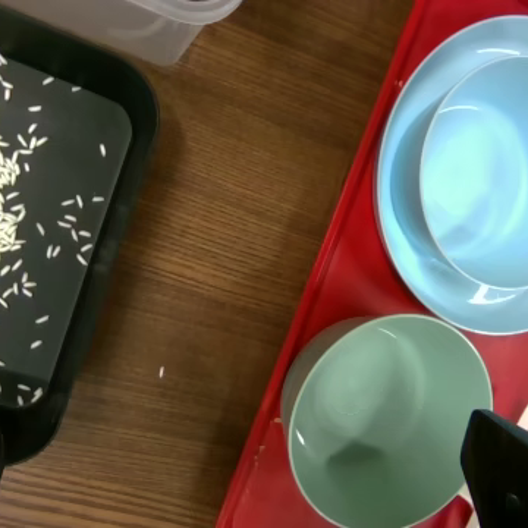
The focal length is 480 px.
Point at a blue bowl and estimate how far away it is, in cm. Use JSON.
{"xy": [515, 181], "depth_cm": 29.2}
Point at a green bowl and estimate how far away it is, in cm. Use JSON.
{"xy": [387, 382], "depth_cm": 29.3}
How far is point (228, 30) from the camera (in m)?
0.25
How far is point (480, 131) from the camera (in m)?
0.28
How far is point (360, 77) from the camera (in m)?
0.27
